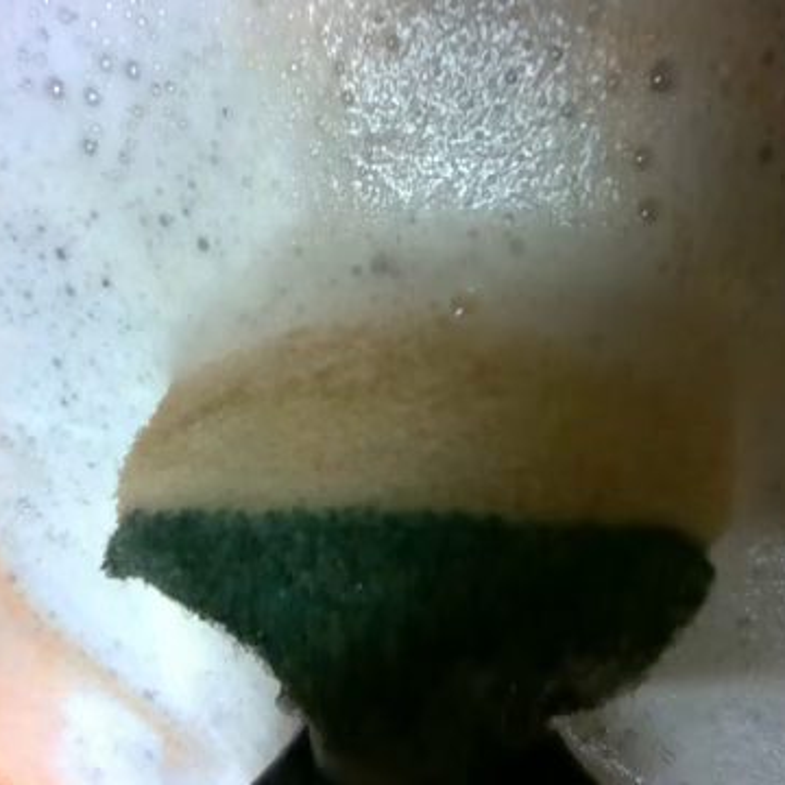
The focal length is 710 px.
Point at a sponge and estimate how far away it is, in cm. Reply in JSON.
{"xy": [424, 491], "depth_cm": 7.3}
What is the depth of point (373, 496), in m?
0.074
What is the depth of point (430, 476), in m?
0.074
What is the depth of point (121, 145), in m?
0.072
